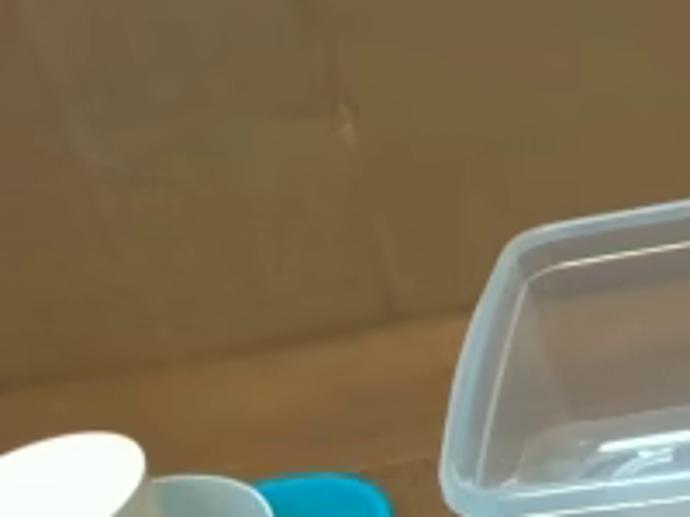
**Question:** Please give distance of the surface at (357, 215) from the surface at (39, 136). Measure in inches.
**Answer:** 7.0in.

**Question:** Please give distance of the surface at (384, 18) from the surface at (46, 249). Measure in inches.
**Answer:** 9.7in.

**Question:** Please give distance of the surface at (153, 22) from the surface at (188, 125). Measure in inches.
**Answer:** 2.2in.

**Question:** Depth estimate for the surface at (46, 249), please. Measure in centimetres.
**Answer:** 69.6cm.

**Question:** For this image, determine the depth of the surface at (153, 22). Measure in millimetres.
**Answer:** 624mm.

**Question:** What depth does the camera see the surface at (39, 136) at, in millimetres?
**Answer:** 666mm.

